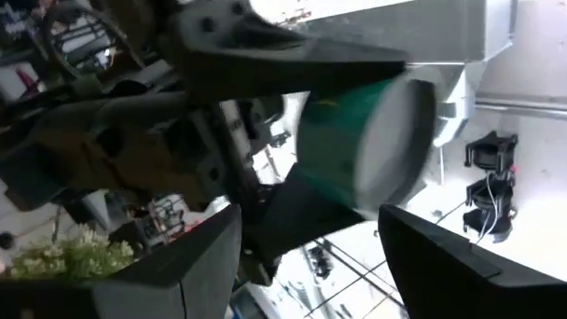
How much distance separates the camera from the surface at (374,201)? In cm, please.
About 13.3 centimetres.
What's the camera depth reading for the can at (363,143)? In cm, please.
I'd estimate 11.3 centimetres.
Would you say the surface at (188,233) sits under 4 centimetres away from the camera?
No
